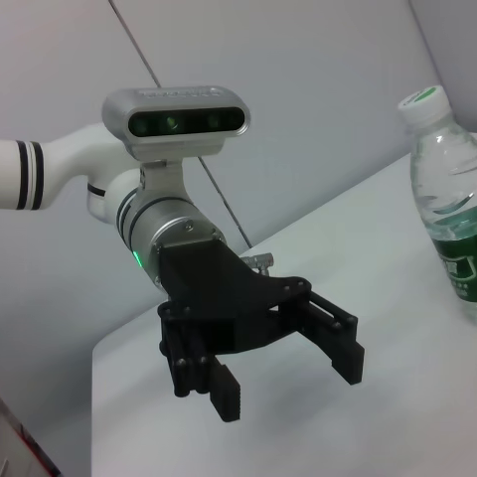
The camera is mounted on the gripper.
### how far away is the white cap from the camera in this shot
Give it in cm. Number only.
39.0

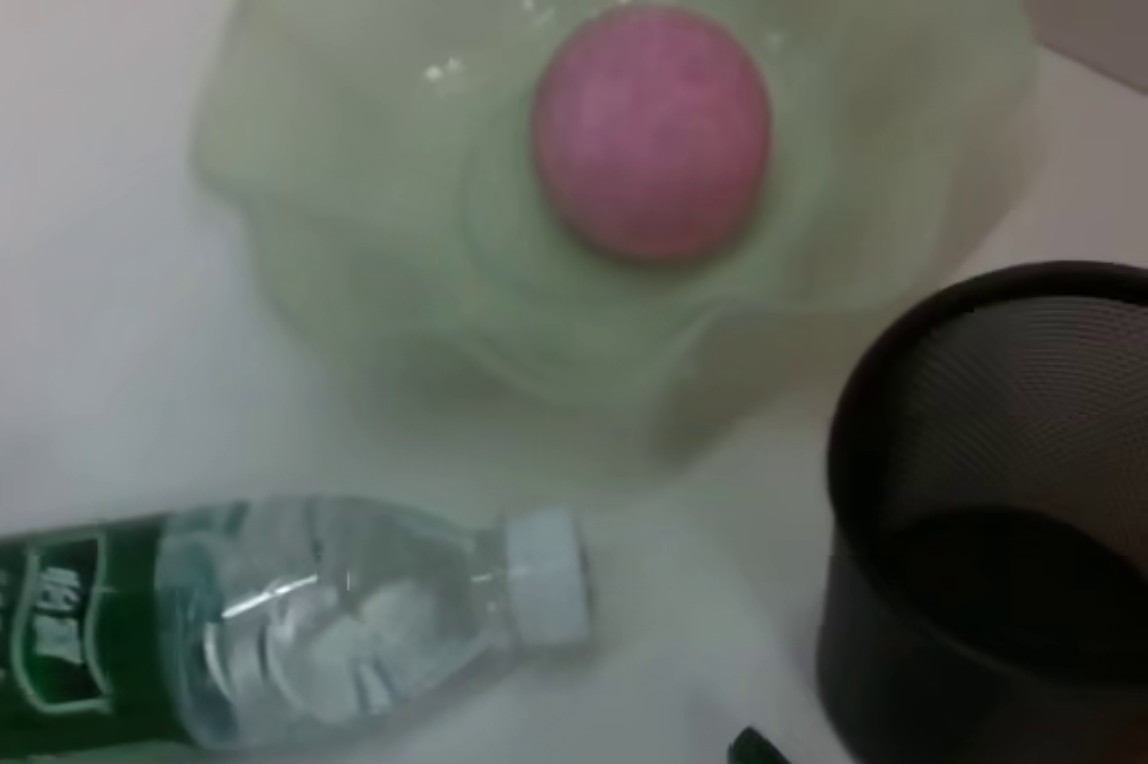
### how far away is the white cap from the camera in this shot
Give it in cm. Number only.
30.3

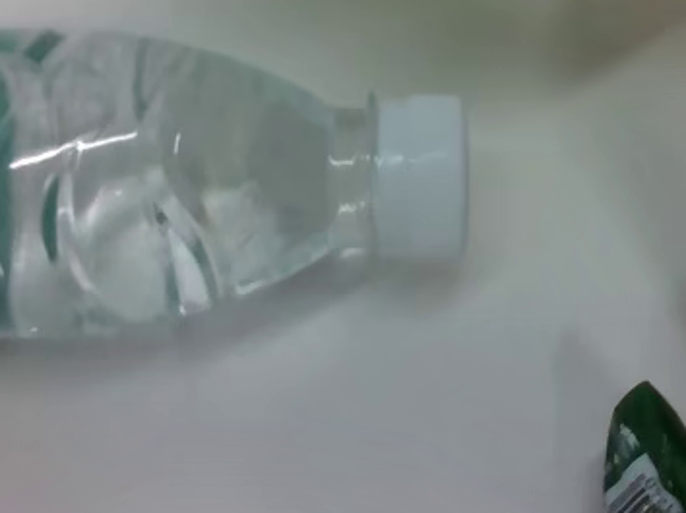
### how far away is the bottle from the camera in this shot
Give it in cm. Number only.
21.0

